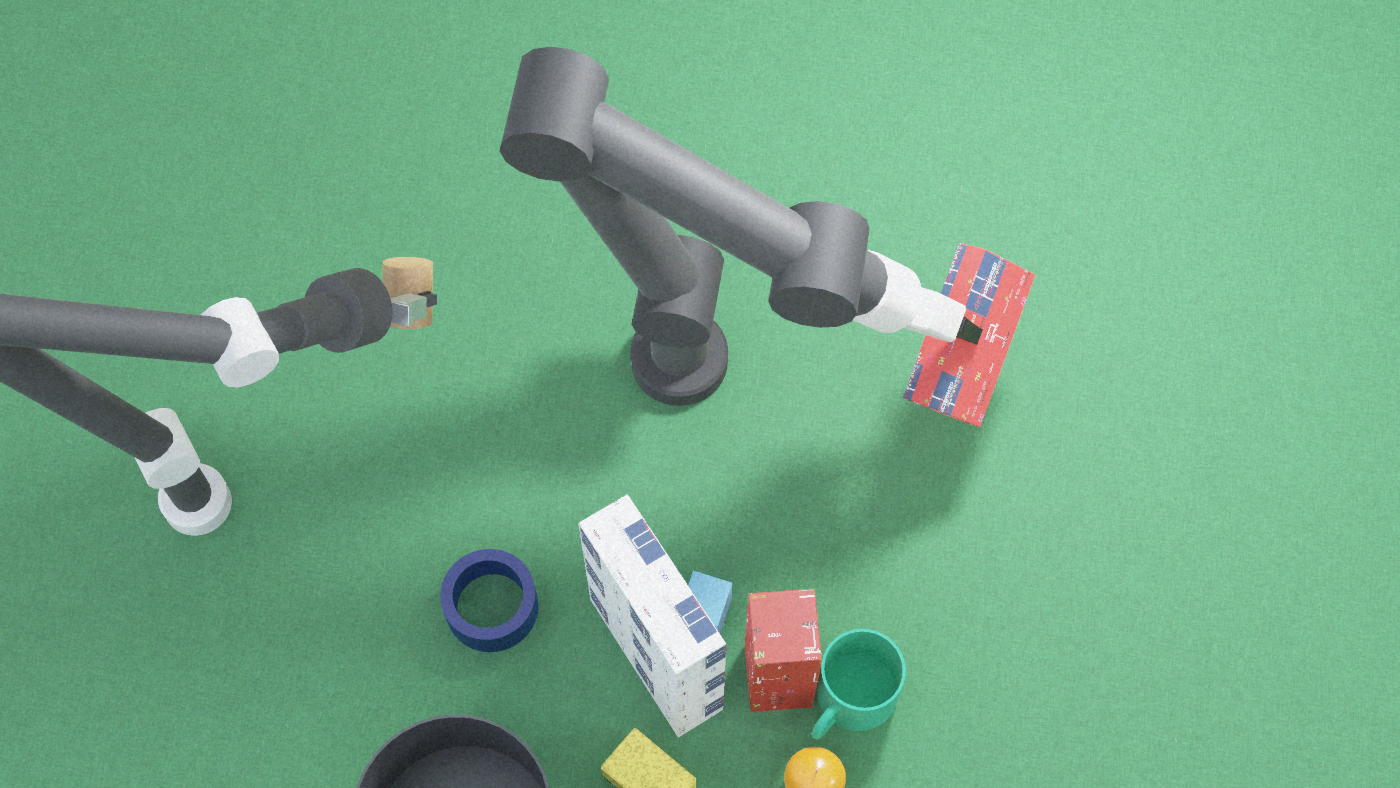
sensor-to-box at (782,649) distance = 2.01 m
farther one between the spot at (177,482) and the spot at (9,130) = The spot at (9,130)
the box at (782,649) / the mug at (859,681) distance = 0.20 m
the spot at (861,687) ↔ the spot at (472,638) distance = 0.42 m
